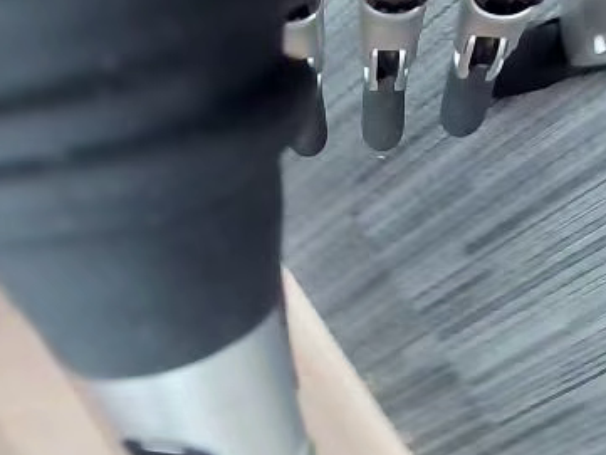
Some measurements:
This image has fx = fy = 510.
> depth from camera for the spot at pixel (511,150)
56.4 centimetres.
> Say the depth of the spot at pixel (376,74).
16.5 centimetres.
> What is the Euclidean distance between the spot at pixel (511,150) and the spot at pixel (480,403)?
30.3 centimetres.
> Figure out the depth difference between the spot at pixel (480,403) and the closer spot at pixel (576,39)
13.5 centimetres.
